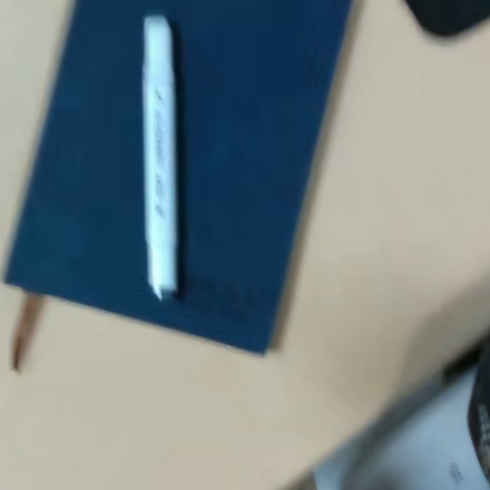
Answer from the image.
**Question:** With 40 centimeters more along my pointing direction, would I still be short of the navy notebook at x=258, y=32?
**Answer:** no

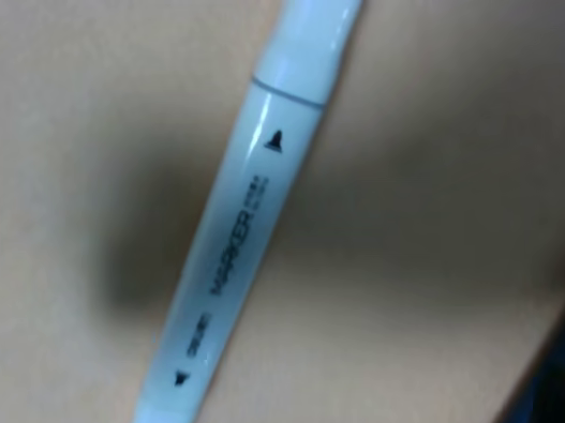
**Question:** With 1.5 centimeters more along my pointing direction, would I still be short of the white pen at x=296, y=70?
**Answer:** yes

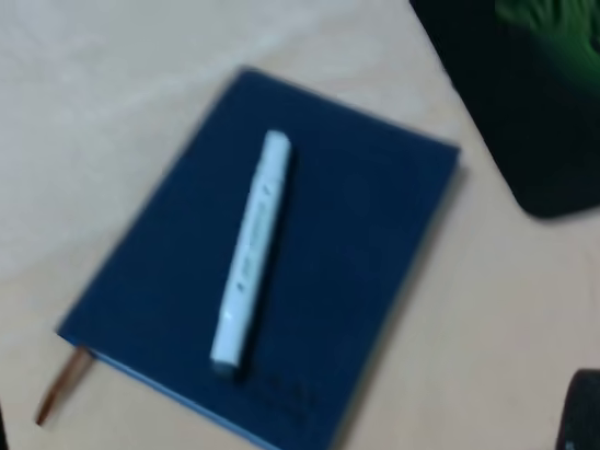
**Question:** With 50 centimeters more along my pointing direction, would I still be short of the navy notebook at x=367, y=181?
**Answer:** no

